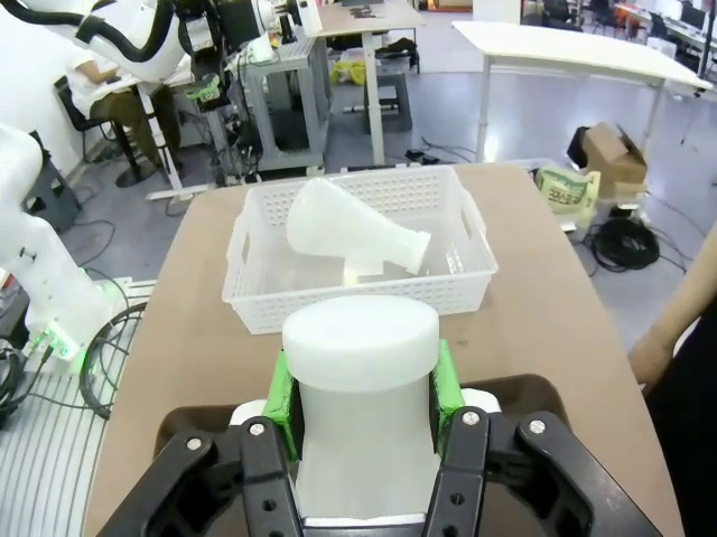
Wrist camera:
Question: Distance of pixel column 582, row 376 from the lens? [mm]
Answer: Estimated at 370 mm.

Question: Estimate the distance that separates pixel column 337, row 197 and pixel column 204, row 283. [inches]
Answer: Around 8.5 in, point to point.

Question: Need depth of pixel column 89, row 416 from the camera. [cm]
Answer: 53.6 cm, roughly.

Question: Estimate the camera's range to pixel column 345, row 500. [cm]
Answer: The depth is 12.6 cm.

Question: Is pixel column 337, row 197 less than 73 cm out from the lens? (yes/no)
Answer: yes

